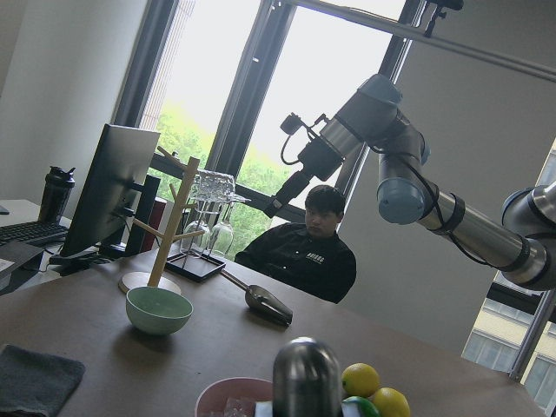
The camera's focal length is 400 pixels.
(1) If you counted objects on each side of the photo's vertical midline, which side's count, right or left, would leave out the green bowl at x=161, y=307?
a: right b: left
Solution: a
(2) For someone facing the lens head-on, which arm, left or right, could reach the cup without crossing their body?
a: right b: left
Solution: a
